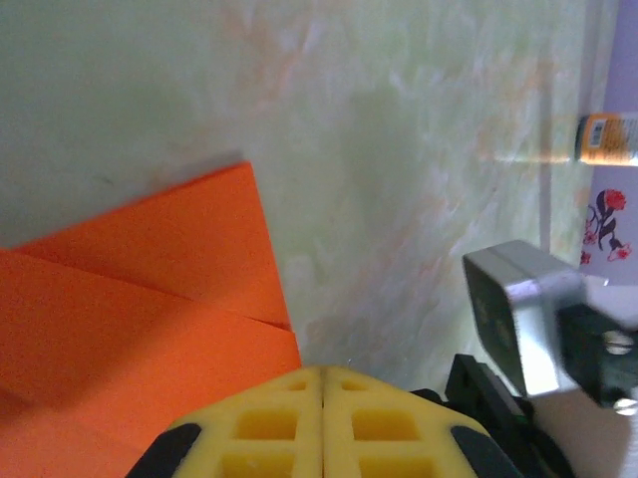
Is it the case that point (636,368) lies farther from the camera than point (91,111)? (Y/N)
Y
Distance of point (275,327) from the lens?
133 millimetres, roughly.
Give me the depth of point (438,254).
That's 215 millimetres.
Can you estimate how far point (438,254) is from point (479,26)?
Close to 123 millimetres.
How far does the camera sit from point (427,153)?
The depth is 189 millimetres.
Less than 60 millimetres between the lens and point (229,170)? (Y/N)
N
What distance is point (479,26) from the camera at?
Its depth is about 206 millimetres.
Roughly how far is point (91,111) from point (427,153) in the actual scene?
Estimated: 147 millimetres.
